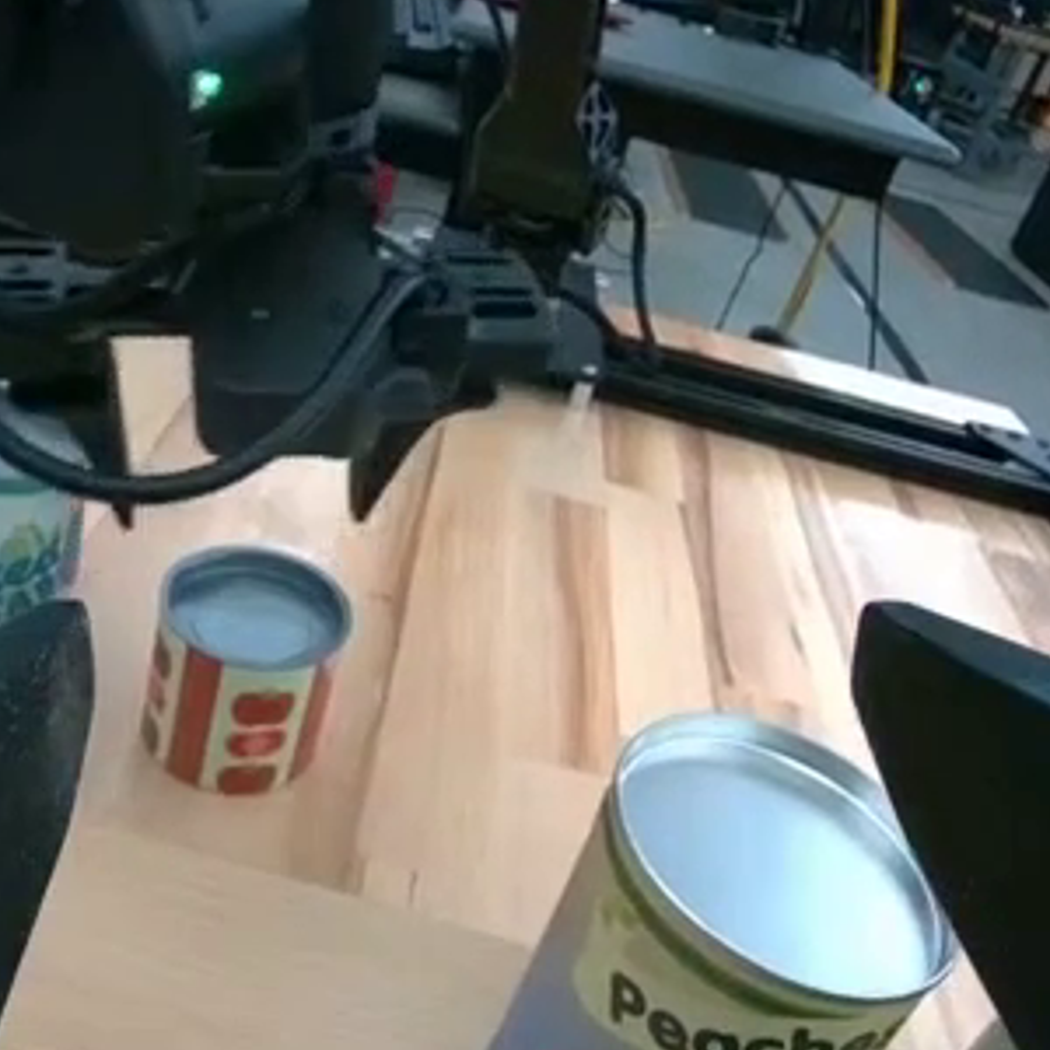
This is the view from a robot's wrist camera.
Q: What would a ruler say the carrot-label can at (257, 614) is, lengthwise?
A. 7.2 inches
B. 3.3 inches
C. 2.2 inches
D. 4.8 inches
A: B
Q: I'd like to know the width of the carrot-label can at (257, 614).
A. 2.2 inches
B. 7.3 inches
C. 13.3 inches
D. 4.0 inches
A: A
